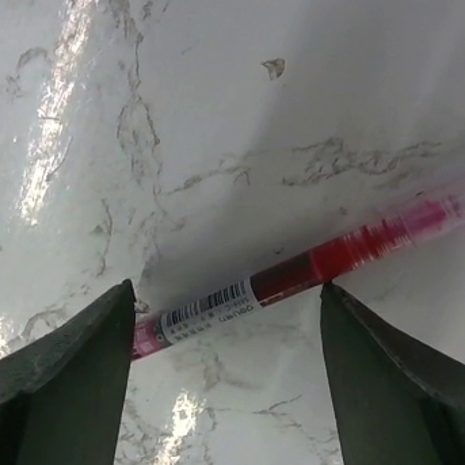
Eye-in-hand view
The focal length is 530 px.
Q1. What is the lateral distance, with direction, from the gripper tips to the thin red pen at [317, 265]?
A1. Right: 25 mm.

